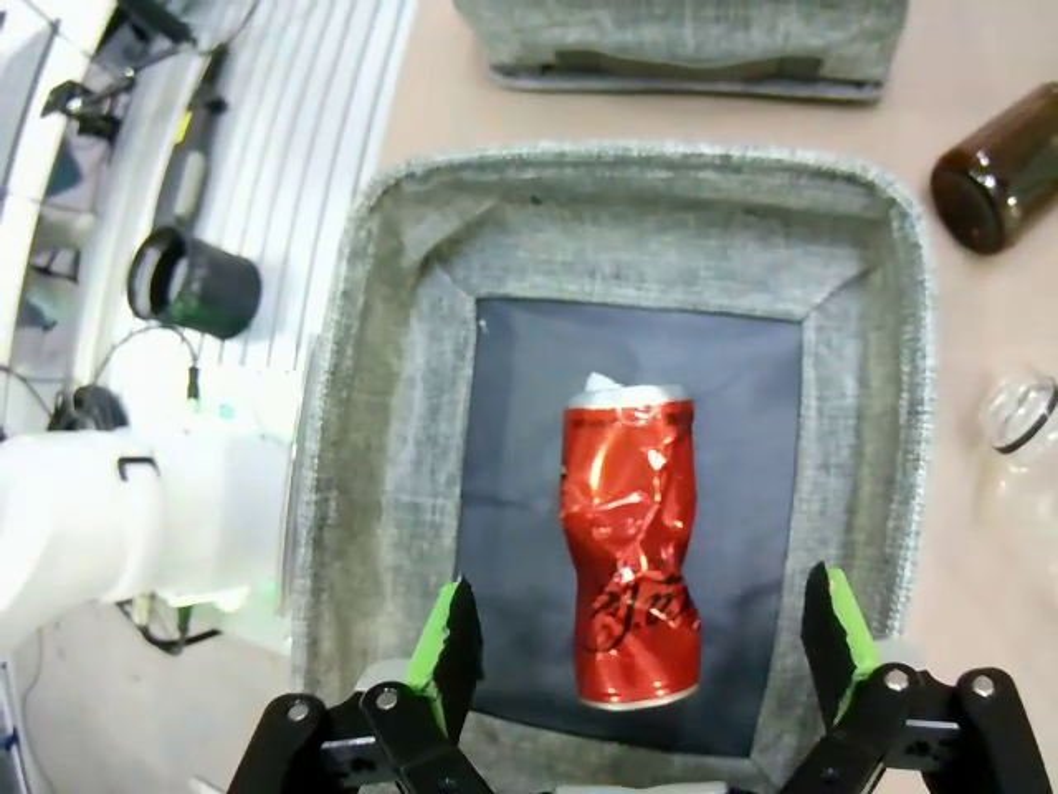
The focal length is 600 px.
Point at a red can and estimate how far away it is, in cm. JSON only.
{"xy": [630, 495], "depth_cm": 21.0}
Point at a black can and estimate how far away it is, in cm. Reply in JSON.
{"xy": [192, 285], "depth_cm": 43.1}
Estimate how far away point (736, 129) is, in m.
0.264
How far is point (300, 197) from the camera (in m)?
0.494
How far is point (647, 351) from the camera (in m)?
0.264
